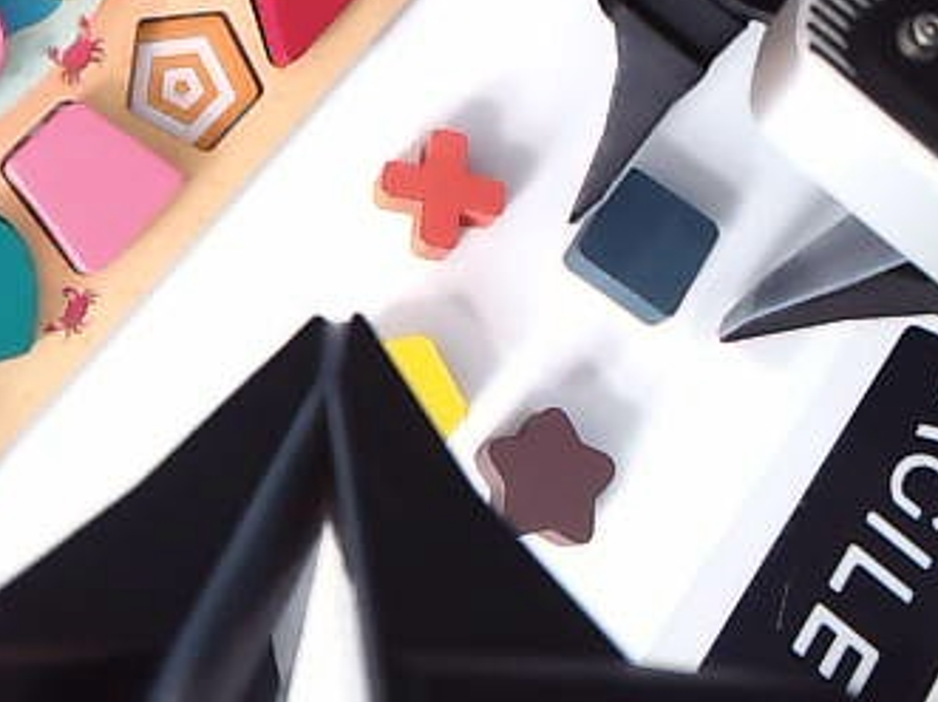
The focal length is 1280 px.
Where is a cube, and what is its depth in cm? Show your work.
Pixel: (647, 247)
Endpoints: (610, 294), (682, 195)
Apparent span = sqrt((682 - 610)^2 + (294 - 195)^2) = 122 px
True span: about 3.3 cm
Distance = focal length * true span / apparent span = 1280 * 3.3 / 122 = 34.6 cm
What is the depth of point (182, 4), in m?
0.31
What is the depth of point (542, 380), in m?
0.32
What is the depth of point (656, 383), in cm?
32.7
